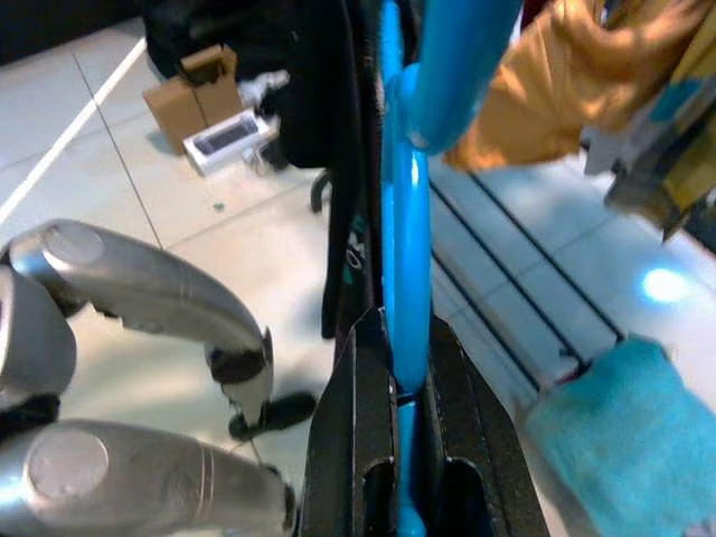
Relative to the camera, the surface at column 99, row 435 sits at a depth of 374 mm.
In camera coordinates, the blue bar at column 403, row 256 has a depth of 72 mm.
Comparing the surface at column 674, row 43 and the surface at column 442, row 503, the smaller distance from the camera belongs to the surface at column 442, row 503.
The surface at column 575, row 81 and the surface at column 224, row 359 differ in depth, and the closer of them is the surface at column 575, row 81.
Of the surface at column 226, row 384 and the surface at column 465, row 514, the one nearer the lens is the surface at column 465, row 514.
In the real scene, the blue bar at column 403, row 256 and the surface at column 224, row 359 are separated by 648 mm, point to point.
The surface at column 465, row 514 and the surface at column 674, row 43 sit about 485 mm from each other.
